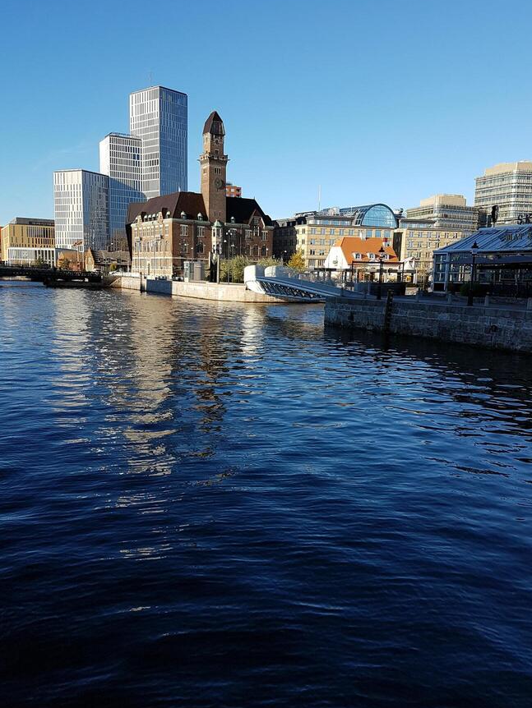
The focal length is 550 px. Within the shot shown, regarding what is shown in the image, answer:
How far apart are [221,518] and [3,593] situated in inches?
150

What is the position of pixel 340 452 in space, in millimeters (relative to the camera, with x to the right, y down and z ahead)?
(1944, 2578, 14420)

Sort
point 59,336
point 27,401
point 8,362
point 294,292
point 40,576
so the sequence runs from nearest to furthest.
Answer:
point 40,576 < point 27,401 < point 8,362 < point 59,336 < point 294,292

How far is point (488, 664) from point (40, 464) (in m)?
10.2

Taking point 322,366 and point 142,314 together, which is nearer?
point 322,366

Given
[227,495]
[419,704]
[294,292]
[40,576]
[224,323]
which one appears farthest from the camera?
[294,292]

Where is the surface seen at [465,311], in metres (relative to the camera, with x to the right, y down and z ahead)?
(12.99, -2.76, 35.47)

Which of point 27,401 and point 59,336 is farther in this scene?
point 59,336

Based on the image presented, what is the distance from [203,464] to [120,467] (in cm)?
193

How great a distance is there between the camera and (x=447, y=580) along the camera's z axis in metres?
8.37

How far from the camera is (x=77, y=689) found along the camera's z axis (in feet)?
19.5

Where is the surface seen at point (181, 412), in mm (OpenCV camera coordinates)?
(-2810, 1947, 18125)

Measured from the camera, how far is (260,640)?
6813mm

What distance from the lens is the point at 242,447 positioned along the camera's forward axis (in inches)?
577

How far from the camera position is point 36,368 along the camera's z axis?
25.5 m

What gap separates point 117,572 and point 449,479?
786cm

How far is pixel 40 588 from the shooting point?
7799mm

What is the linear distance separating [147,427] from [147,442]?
146 centimetres

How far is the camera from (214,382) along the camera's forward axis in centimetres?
2356

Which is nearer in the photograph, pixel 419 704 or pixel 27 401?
pixel 419 704

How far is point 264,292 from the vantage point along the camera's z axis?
79.3 metres

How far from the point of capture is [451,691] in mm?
6055

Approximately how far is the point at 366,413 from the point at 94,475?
975cm
